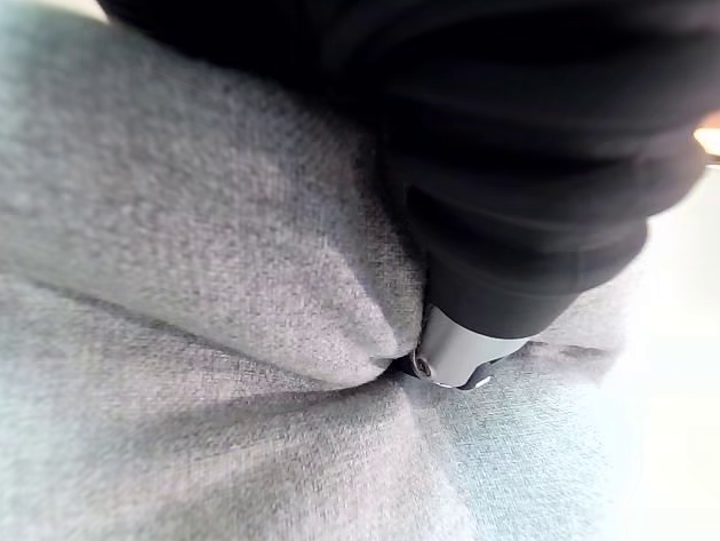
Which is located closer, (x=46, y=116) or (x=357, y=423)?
(x=46, y=116)

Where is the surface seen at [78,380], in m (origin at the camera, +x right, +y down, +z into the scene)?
(-0.059, 0.023, 0.073)

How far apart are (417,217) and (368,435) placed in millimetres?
51

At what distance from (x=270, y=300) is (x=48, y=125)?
0.05 m

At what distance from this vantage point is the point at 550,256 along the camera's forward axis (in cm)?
6.8

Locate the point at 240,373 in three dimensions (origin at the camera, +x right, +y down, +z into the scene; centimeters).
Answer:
(-2.6, 2.2, 7.4)

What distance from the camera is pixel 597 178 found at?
0.05 m

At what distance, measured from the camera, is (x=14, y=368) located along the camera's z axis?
69mm

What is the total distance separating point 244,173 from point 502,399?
9.5cm

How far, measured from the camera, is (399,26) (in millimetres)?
54

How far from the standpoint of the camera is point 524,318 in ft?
0.26

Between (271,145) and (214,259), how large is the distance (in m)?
0.03

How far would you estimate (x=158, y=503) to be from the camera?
2.89 inches

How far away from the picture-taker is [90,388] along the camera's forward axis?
73mm

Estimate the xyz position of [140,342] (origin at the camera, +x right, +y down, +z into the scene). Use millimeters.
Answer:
(-48, 16, 76)

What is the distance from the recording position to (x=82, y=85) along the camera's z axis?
2.22 inches

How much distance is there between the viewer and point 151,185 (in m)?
0.06

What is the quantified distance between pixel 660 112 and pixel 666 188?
0.049 feet
